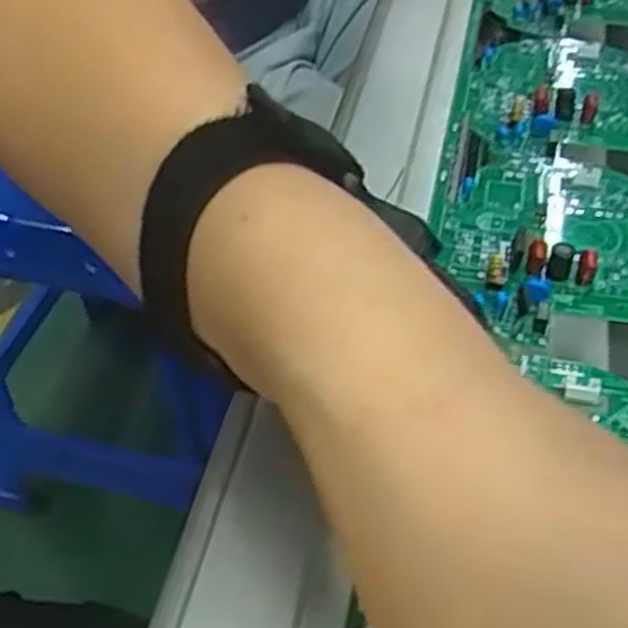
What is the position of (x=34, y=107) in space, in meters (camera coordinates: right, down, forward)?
(-0.076, -0.056, 0.237)

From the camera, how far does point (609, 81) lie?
0.400 meters

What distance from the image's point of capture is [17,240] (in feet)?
2.552

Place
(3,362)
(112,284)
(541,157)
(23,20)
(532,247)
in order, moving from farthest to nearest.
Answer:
(3,362)
(112,284)
(541,157)
(532,247)
(23,20)

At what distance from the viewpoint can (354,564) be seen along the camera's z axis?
14.7 centimetres

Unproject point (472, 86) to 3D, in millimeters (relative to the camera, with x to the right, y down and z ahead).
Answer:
(74, -107, 404)

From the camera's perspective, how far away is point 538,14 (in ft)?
1.455

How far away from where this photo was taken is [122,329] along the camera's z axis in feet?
4.218

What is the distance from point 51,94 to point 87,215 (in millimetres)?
34

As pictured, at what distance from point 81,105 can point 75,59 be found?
1.3cm

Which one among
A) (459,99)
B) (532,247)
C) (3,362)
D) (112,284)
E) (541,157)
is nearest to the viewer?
(532,247)

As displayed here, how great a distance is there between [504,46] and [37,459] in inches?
29.32

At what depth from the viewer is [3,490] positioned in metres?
1.074

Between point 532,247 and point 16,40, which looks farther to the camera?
point 532,247

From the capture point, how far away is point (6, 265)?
805mm

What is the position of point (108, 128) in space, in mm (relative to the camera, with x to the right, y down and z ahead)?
(-51, -46, 217)

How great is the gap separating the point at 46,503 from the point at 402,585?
1042mm

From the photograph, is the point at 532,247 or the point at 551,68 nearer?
the point at 532,247

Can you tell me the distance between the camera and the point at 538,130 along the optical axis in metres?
0.370

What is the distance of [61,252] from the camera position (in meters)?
0.774

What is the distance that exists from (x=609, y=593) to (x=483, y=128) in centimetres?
28.3

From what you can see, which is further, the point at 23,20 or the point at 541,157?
the point at 541,157

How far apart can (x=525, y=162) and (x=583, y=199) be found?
0.030 metres
